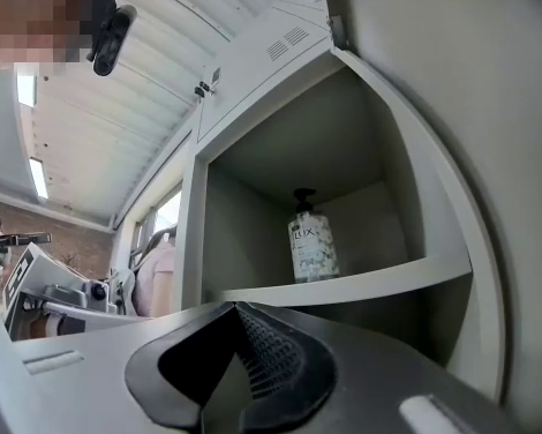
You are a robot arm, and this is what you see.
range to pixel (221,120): 0.232 meters
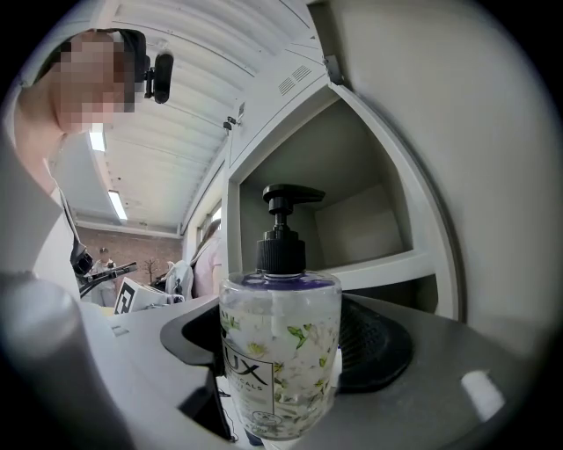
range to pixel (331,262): 0.497 meters
